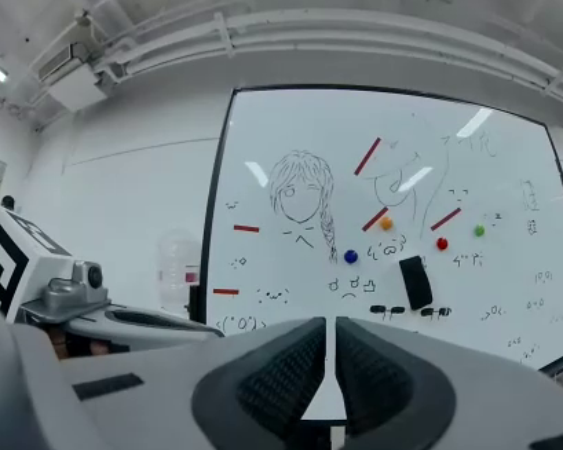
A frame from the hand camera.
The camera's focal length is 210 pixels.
Camera-wise, pixel (x=185, y=222) or pixel (x=223, y=248), which is closer?
Answer: pixel (x=223, y=248)
Guess how far pixel (x=350, y=314) is from the lens. In cm, please.
Answer: 41.5
Between pixel (x=434, y=50) and pixel (x=260, y=125), what's closest to the camera?
Answer: pixel (x=260, y=125)
distance from pixel (x=223, y=248) to pixel (x=185, y=106), in cm?
Answer: 174.7
Estimate how far from the lens pixel (x=249, y=259) is. In cm, please.
Answer: 48.2
Quick one: depth of pixel (x=185, y=106), in cm?
Answer: 166.2
Please give distance of pixel (x=260, y=125) from pixel (x=350, y=314). In cm, please.
Answer: 53.0
Can you measure pixel (x=249, y=259) to pixel (x=434, y=50), in cm?
Answer: 191.7
